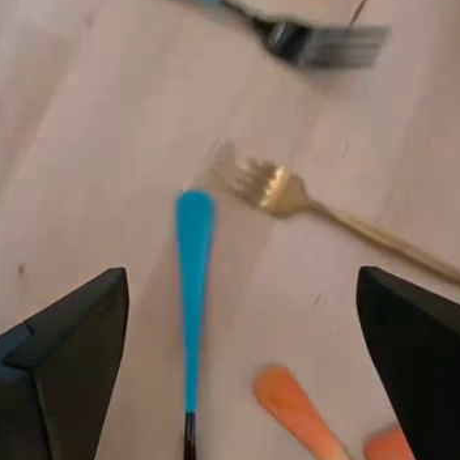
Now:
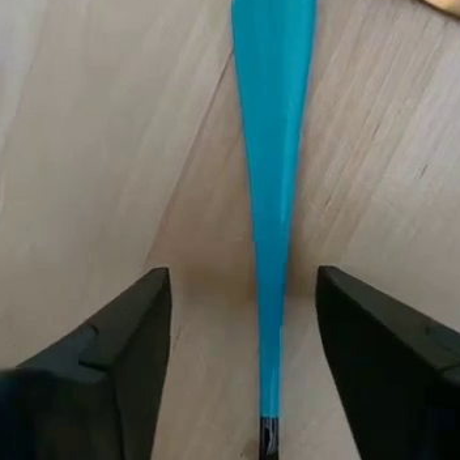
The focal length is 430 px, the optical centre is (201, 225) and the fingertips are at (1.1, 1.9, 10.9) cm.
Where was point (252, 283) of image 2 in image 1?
[184, 334]
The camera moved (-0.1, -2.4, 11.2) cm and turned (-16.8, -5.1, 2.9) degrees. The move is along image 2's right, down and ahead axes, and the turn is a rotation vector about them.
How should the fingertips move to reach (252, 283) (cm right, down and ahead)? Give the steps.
Same point in image 1: (184, 334)
Lens distortion: small
Corrected for the turn = (184, 334) rotated by (16.8, 5.1, -2.9) degrees = (225, 205)
Parallax in y = 205 - 283 = -78 px
Pixels from centre = 205 - 225 = -20 px
Depth = (focal length * move down - pixels from centre * move ahead) / parallax = (430 * (-2.4) - (-20) * 11.2) / (-78) = (-1032 - (-224)) / (-78) = -808 / (-78) = 10.4 cm
Right of the camera = (x - centre x) * depth / focal length = (252 - 201) * 10.4 / 430 = 1.2 cm
Down from the camera = (y - centre y) * depth / focal length = (283 - 225) * 10.4 / 430 = 1.4 cm
From the fingertips = (right, down, depth) - fingertips = (1.2, 1.4, 10.4) - (1.1, 1.9, 10.9) = (0.1, -0.5, -0.5) cm
Between the fingers? yes
